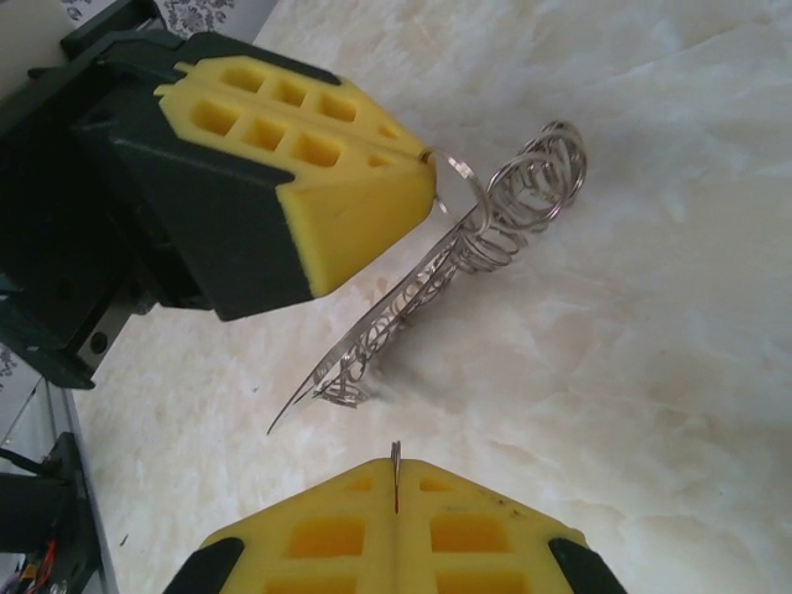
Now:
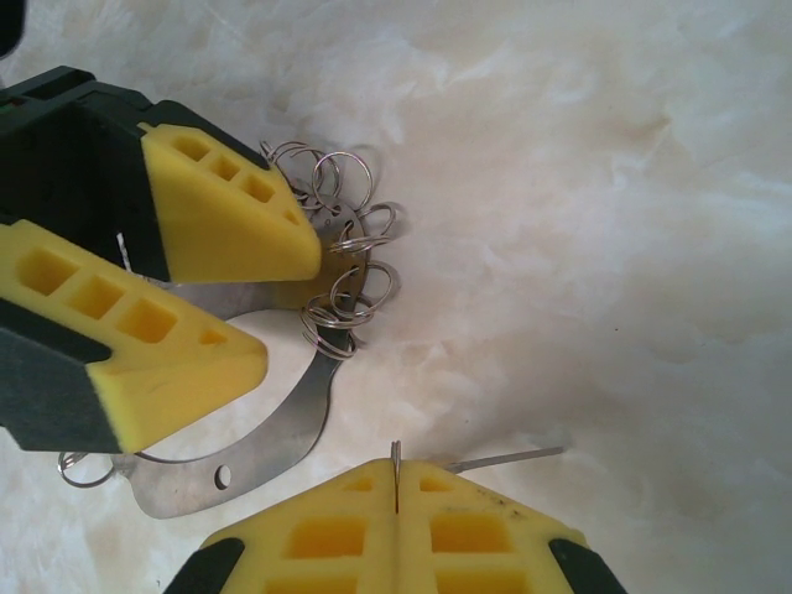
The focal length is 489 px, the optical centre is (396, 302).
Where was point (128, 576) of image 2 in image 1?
hidden
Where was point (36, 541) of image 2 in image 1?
[259, 476]
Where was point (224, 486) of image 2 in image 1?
hidden
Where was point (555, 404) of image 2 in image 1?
out of view
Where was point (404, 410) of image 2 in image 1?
[651, 465]
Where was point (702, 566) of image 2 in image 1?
out of view
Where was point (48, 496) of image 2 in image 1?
[274, 443]
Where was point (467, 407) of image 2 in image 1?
[724, 481]
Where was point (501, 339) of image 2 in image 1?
[774, 429]
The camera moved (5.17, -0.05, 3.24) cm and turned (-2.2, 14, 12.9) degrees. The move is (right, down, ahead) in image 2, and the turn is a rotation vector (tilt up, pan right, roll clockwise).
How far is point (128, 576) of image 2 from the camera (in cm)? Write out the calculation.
Match in image 1: hidden, so can't triangulate
Depth ≈ 19.9 cm
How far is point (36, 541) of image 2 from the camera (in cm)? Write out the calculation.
Match in image 1: (259, 476)
Lens distortion: small
Corrected for the turn = (259, 476) rotated by (2.2, -14, -12.9) degrees = (168, 513)
Shift in x = 168 − 36 = 132 px
Pixels from centre = 168 − 396 = -228 px
Depth = (focal length × move right − pixels from centre × move ahead) / shift = (489 × 5.17 − (-228) × 3.24) / 132 = (2528.13 − (-738.72)) / 132 = 3266.85 / 132 = 24.7 cm
